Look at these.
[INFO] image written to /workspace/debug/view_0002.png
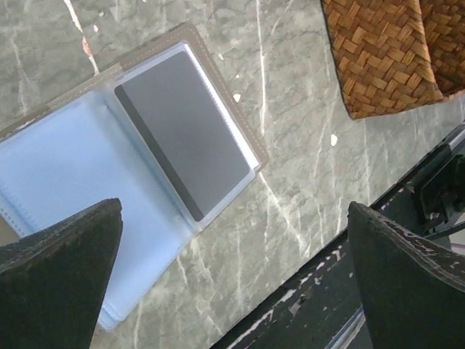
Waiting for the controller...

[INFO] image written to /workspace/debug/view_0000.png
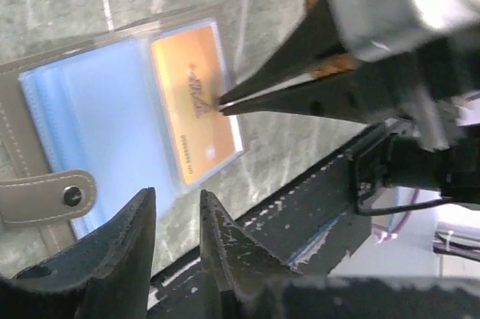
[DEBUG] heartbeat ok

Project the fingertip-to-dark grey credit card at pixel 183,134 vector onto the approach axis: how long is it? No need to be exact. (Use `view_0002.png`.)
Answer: 70mm
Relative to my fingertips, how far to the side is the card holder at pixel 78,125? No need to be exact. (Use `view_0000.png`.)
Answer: 47mm to the left
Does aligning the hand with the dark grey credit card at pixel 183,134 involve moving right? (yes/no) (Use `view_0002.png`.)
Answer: no
